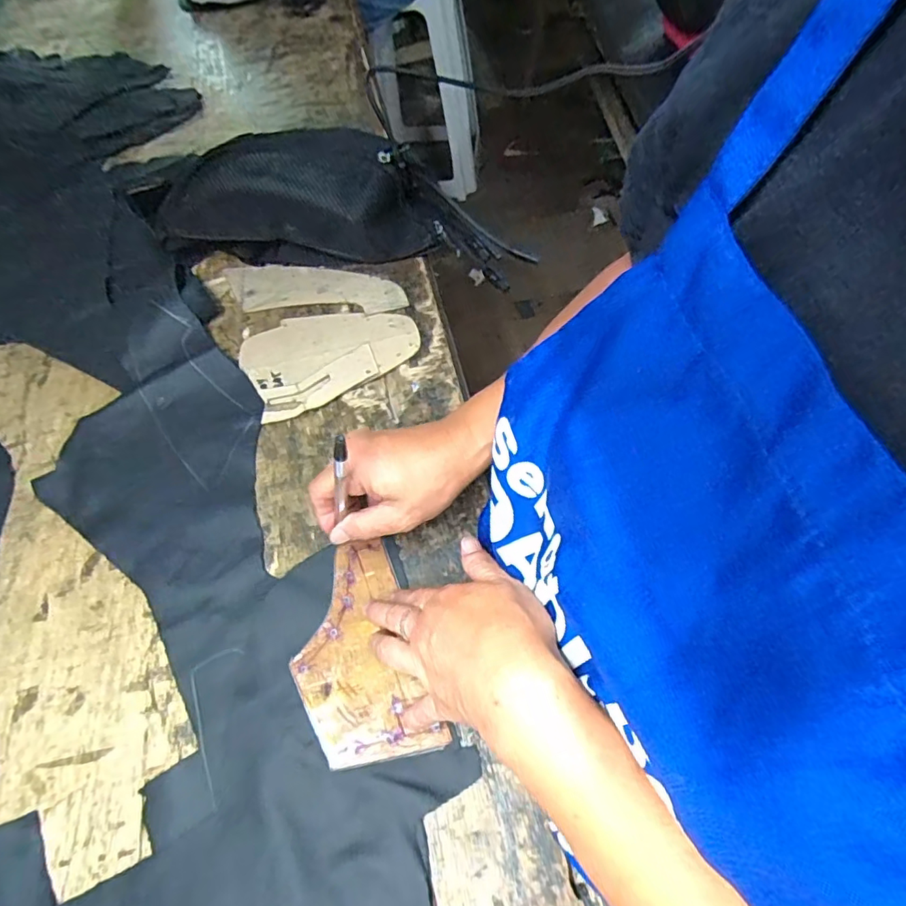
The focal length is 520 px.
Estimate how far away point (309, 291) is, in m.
0.524
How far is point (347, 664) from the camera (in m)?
0.344
